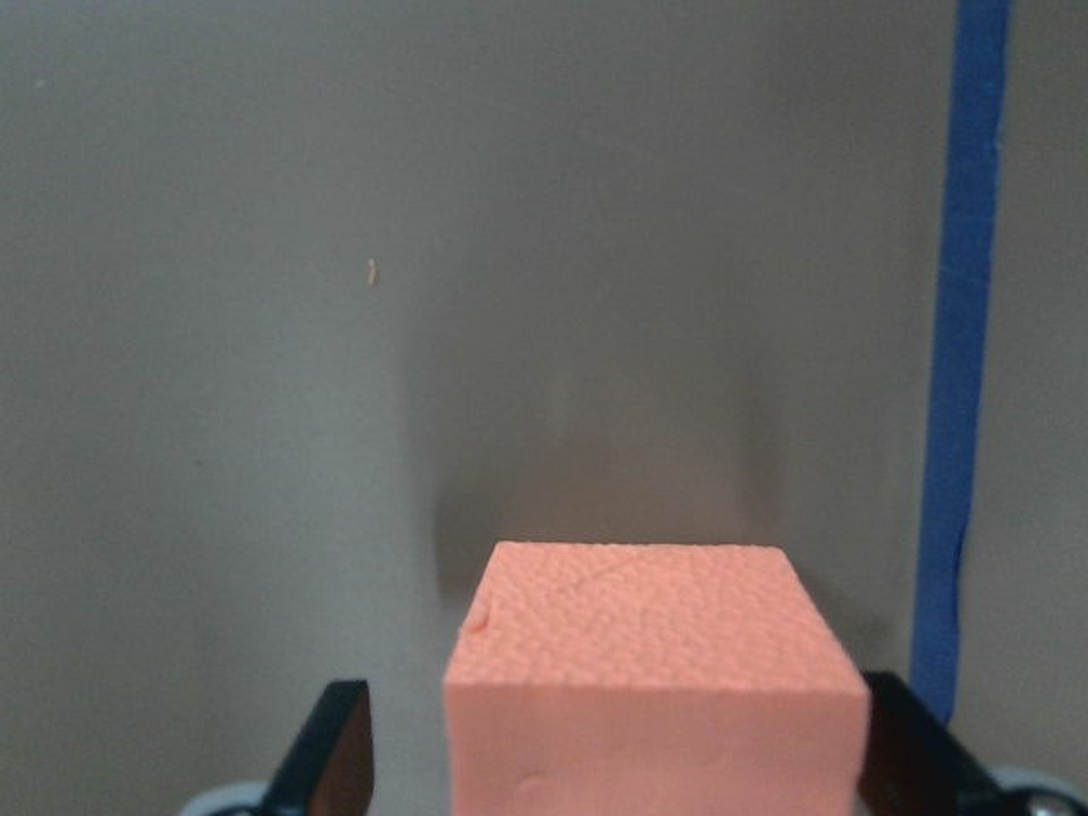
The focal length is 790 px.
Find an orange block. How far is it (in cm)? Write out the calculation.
Location: (629, 679)
Edge pixels: (446, 679), (861, 679)
Size in pixels = 861 - 446 = 415 px
Actual size ≈ 6.0 cm
Distance = focal length · actual size / size in pixels = 790 · 6.0 / 415 = 11.4 cm
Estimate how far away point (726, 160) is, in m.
0.157
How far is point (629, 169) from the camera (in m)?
0.158
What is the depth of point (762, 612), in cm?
13.5
